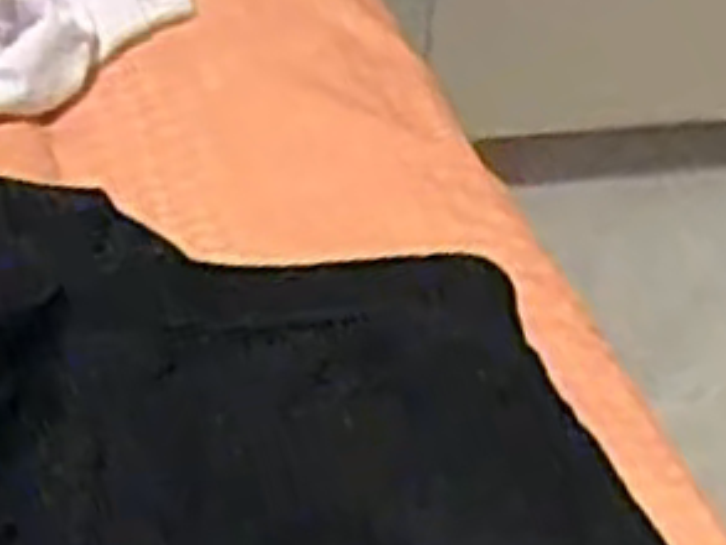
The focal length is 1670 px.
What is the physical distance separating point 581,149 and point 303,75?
84.4cm

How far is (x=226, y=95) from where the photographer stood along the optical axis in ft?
2.757

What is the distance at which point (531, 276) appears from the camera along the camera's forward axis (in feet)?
2.444

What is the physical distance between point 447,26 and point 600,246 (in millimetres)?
308

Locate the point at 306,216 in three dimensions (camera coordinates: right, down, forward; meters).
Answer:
(-0.027, -0.026, 0.795)

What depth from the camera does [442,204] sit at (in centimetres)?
79.3

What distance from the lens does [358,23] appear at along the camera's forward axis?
0.915m

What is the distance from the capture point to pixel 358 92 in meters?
0.849

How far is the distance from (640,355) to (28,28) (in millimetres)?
919

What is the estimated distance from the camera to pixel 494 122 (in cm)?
161.8

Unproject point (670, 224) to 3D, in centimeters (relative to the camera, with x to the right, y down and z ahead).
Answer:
(30.7, -4.7, 169.5)

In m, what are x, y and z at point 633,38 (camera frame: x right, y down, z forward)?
(0.247, -0.213, 1.567)

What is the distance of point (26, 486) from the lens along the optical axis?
588 millimetres

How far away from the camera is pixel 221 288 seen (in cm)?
65.4

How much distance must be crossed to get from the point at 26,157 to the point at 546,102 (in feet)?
2.825

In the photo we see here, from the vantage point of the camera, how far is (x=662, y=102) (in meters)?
1.639
